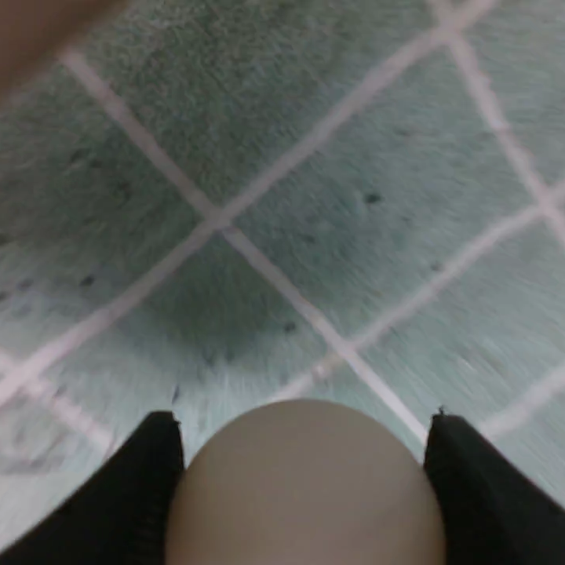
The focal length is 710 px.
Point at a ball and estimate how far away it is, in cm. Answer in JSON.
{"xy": [304, 489], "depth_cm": 8.9}
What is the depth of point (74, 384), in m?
0.142
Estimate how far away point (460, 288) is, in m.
0.151
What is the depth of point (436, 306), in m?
0.152
